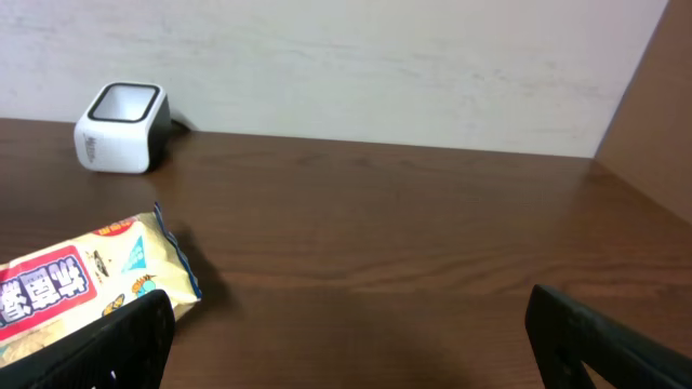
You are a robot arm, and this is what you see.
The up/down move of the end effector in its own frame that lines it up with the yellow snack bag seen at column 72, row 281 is 8 cm down.
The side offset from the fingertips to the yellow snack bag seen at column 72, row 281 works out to 18 cm to the left.
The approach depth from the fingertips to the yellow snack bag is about 11 cm.
